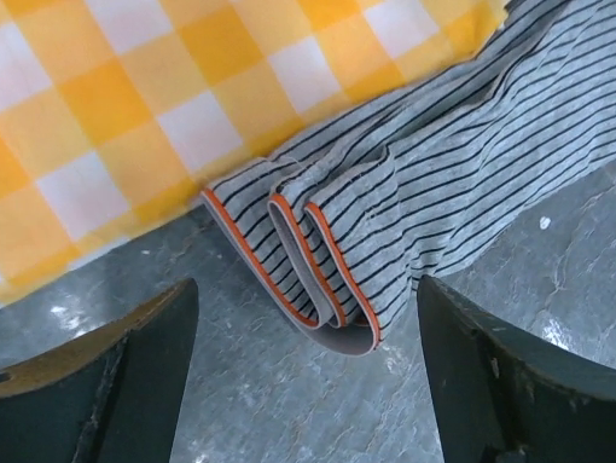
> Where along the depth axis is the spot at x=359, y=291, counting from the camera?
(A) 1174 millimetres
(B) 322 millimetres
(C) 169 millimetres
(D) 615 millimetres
(C) 169 millimetres
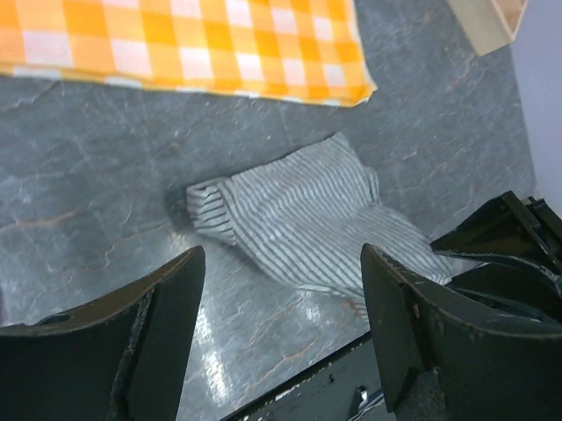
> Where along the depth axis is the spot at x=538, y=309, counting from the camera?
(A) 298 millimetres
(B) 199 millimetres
(A) 298 millimetres
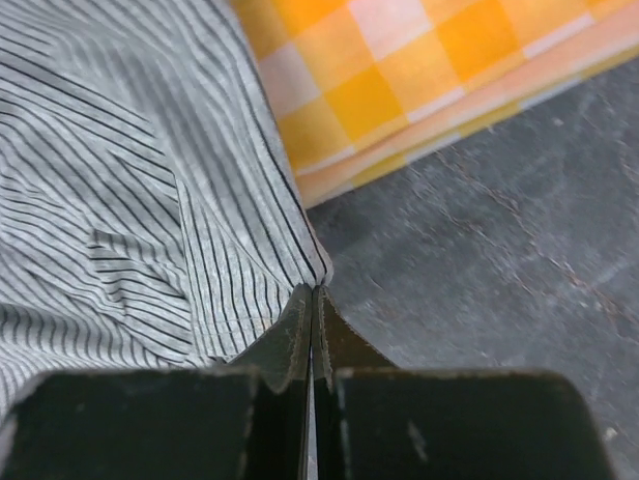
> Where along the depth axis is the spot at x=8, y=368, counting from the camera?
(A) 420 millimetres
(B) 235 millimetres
(B) 235 millimetres
